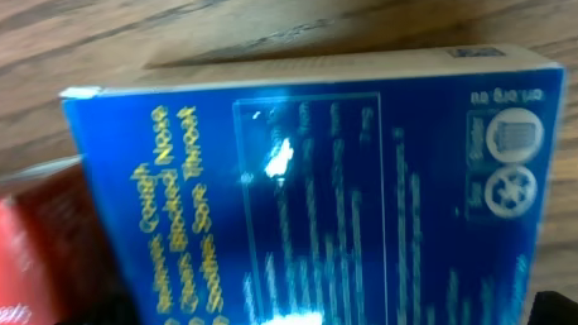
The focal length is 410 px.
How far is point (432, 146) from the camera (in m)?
0.066
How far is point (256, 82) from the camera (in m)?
0.065
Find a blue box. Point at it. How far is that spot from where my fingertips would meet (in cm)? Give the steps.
Where the fingertips would meet: at (329, 314), depth ≈ 9.5 cm
Blue box: at (318, 185), depth ≈ 6.9 cm
Ahead = object depth − fingertip depth = 6.9 − 9.5 = -2.6 cm
Right of the fingertips ≈ -0.2 cm
Down from the fingertips ≈ -3.1 cm
Distance = √(ahead² + right² + down²) = √((-2.6)² + (-0.2)² + (-3.1)²) = 4.1 cm
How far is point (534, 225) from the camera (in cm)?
7.0
